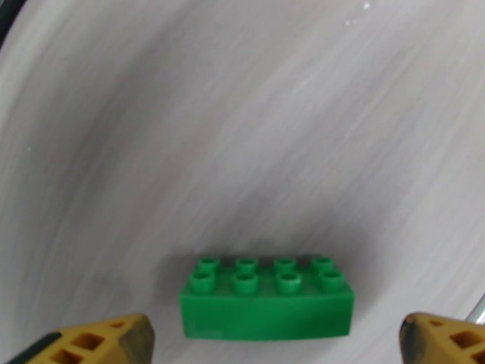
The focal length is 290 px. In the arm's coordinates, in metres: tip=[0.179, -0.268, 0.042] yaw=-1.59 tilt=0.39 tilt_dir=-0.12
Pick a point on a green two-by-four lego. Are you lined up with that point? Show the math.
Green two-by-four lego: pixel (265, 302)
Where the gripper would land: (277, 330)
Gap right in the picture: about -0.004 m
Gap up in the picture: about 0.012 m
Picture right, in the arm's axes = (cos(yaw), sin(yaw)) = (cos(-1.59), sin(-1.59)) = (-0.019, -1.000)
Picture up, in the arm's axes = (-sin(yaw), cos(yaw)) = (1.000, -0.019)
Move = gap right * picture right + gap up * picture up = -0.004 * (-0.019, -1.000) + 0.012 * (1.000, -0.019) = (0.012, 0.004) m
Goal = tip + move = (0.179, -0.268) + (0.012, 0.004) = (0.191, -0.264) m
Length of the move = sqrt(0.012^2 + 0.004^2) = 0.013 m
Lined up (within 0.02 m)? 0.013 < 0.02, so yes
